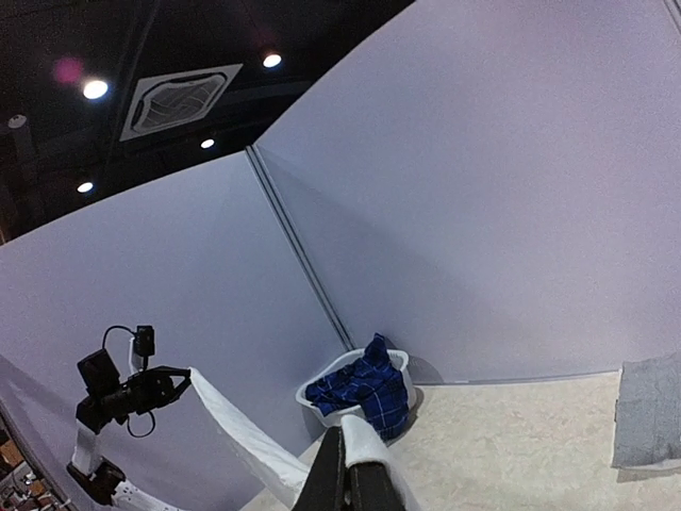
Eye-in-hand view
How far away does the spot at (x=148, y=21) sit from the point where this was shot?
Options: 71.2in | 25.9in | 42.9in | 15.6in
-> 71.2in
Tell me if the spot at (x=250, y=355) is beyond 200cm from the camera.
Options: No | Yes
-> No
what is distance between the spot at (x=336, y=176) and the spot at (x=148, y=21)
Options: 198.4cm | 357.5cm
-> 198.4cm
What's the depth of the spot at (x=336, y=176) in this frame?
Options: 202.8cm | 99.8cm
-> 99.8cm
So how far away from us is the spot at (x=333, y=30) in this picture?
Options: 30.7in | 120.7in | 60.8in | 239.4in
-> 120.7in
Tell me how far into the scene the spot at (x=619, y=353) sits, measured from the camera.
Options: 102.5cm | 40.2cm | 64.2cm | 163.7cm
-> 64.2cm
